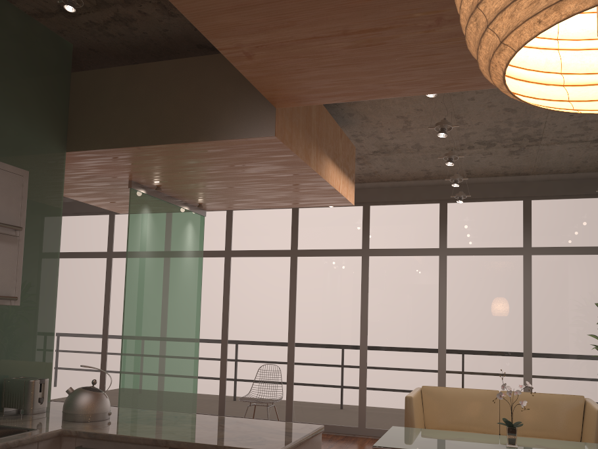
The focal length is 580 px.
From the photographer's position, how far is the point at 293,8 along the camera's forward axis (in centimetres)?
251

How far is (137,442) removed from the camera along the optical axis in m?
2.78

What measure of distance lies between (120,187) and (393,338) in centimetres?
409

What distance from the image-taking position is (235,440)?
2769 millimetres

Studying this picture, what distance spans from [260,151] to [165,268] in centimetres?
191

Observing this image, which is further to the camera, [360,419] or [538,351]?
[360,419]

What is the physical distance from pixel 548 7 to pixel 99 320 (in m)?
9.25

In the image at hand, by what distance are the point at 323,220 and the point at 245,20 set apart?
18.2 ft

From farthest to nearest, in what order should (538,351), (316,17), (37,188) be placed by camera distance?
(538,351) → (37,188) → (316,17)

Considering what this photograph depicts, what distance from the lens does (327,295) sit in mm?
7900

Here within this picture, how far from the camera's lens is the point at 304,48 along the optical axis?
2.86 m

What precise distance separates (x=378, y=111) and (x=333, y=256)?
118 inches

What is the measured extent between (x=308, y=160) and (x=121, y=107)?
1.34m

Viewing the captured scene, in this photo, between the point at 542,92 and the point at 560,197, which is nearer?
the point at 542,92

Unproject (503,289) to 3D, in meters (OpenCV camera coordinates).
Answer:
(2.55, 0.81, 7.19)

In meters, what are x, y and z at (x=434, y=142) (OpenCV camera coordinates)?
(1.42, -0.85, 6.16)

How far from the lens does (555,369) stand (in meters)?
6.85

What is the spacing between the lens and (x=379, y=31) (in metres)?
2.68

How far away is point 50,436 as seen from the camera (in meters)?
2.86

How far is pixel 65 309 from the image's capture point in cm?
923

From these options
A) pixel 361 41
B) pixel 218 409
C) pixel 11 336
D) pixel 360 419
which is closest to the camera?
pixel 361 41

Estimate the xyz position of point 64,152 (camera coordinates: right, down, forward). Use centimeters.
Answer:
(-163, -50, 410)

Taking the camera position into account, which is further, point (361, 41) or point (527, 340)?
point (527, 340)
